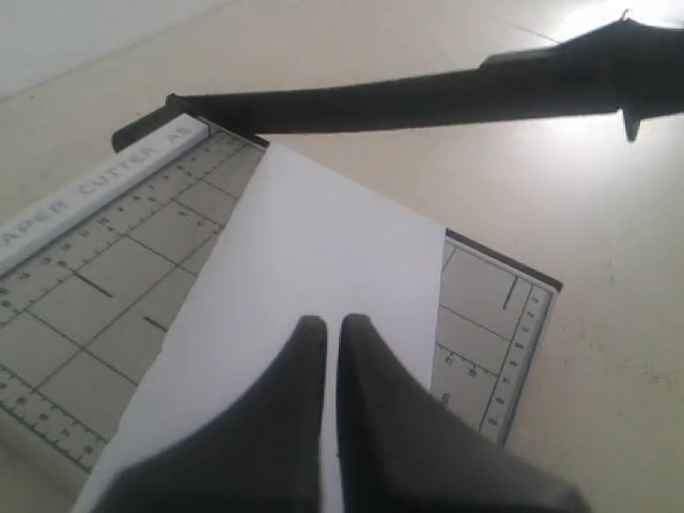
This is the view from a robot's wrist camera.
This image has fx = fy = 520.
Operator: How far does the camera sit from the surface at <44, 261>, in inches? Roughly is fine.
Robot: 9
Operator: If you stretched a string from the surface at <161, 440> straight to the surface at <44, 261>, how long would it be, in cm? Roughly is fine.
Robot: 10
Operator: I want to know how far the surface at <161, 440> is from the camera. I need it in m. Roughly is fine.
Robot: 0.17
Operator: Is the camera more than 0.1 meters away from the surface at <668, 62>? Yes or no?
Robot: Yes
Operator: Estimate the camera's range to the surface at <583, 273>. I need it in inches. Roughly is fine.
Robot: 12
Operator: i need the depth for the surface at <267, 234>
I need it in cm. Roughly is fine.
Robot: 25
